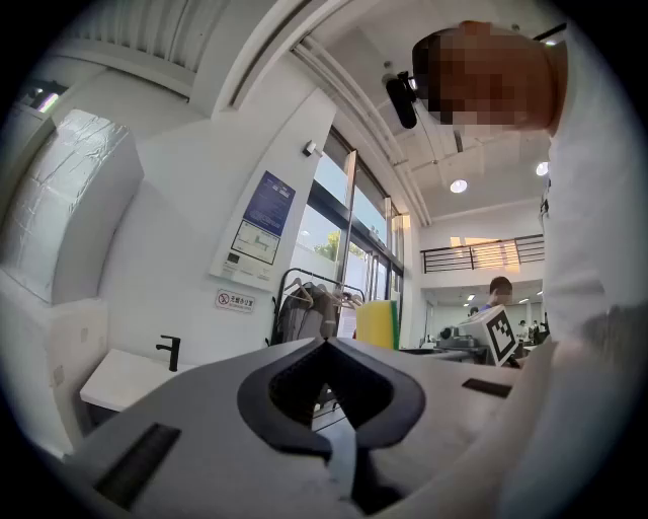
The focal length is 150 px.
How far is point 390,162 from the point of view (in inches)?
132.02

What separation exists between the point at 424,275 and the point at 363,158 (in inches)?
154.40

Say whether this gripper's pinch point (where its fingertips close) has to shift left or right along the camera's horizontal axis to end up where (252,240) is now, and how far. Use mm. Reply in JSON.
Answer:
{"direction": "left", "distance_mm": 488}

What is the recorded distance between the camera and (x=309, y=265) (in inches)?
69.49

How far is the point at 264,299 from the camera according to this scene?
100.5 cm

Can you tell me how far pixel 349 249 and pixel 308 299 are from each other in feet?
4.893

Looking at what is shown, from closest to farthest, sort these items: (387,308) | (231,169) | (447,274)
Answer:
(387,308) → (231,169) → (447,274)

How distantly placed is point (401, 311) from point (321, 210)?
3298 mm

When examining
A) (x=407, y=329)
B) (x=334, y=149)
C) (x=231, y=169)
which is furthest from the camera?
(x=407, y=329)

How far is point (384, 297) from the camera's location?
308.8 centimetres

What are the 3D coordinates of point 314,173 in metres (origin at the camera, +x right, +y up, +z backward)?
(-0.104, 0.906, -1.477)

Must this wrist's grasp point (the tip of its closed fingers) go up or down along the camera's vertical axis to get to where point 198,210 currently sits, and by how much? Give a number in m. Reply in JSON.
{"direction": "up", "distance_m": 0.359}

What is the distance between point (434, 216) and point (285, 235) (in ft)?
18.562

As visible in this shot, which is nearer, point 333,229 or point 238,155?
point 238,155

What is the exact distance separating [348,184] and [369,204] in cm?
85.6

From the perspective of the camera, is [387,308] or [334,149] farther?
[334,149]

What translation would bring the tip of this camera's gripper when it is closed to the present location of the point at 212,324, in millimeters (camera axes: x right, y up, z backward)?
(-679, -335, -642)

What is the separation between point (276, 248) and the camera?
1090mm

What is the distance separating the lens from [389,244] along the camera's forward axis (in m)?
3.541

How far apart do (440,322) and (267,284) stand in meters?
5.887

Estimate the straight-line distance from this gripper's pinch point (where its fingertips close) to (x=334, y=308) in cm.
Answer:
101.1

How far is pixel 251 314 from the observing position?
93.5 cm

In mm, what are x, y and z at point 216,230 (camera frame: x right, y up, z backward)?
(-678, 185, -832)

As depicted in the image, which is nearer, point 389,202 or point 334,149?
point 334,149

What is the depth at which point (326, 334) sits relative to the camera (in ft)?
3.290

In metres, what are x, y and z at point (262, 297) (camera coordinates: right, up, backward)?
(-0.426, -0.260, -0.998)

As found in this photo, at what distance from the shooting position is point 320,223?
2060 millimetres
